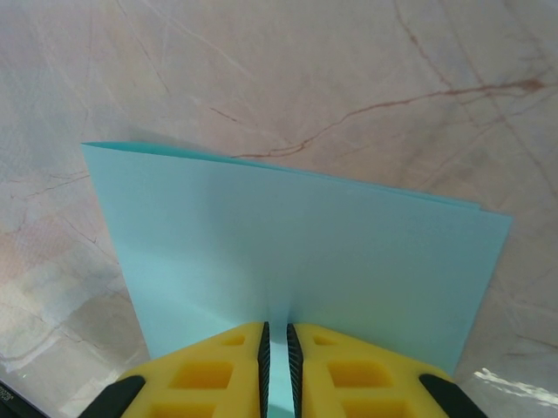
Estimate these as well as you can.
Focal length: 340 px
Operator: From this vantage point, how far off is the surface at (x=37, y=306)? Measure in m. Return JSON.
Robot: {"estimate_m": 0.187}
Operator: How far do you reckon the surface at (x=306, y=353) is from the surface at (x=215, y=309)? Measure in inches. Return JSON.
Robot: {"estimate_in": 1.6}
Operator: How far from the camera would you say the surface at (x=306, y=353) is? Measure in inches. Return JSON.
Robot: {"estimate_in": 2.8}
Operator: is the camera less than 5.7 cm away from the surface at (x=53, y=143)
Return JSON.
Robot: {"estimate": false}
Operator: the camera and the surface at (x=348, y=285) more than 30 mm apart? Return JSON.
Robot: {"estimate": true}
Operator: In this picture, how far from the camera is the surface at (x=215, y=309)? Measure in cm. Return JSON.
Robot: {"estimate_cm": 10.2}
